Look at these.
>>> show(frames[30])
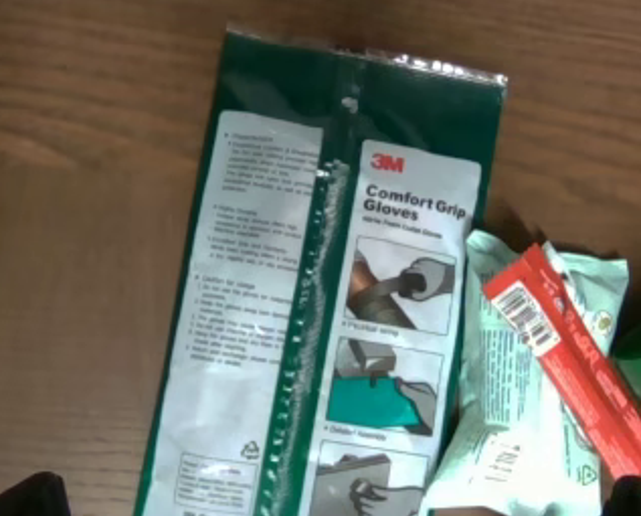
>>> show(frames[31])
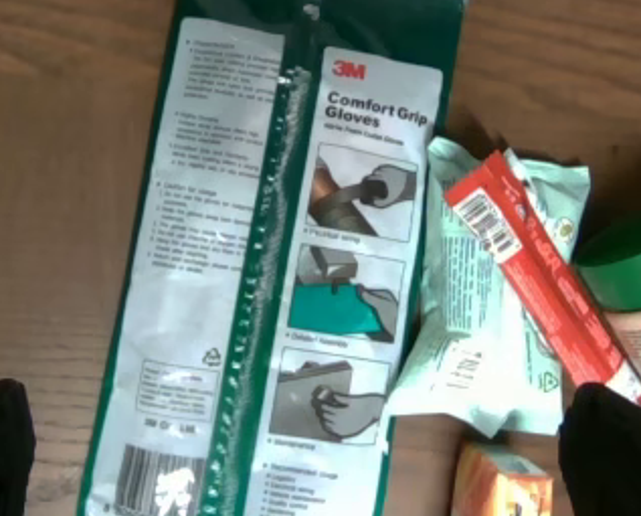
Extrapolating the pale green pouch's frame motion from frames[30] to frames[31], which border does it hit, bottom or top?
top
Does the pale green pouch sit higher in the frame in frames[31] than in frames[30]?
yes
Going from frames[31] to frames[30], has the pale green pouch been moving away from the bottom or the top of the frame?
the top
